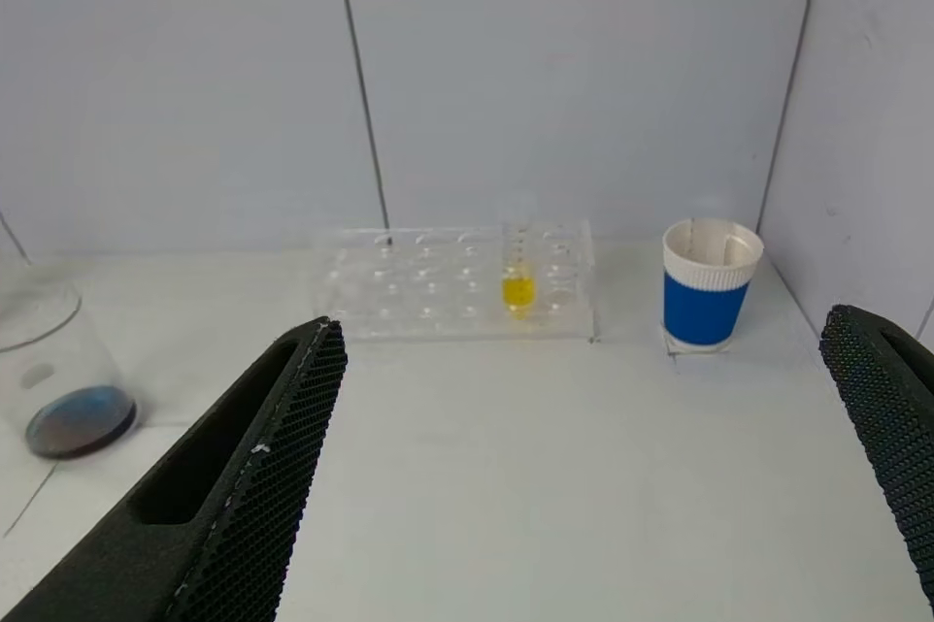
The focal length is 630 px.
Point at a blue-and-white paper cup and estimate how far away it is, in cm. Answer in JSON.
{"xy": [713, 248], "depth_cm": 52.0}
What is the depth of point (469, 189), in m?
0.645
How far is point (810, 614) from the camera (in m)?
0.354
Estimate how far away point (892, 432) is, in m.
0.101
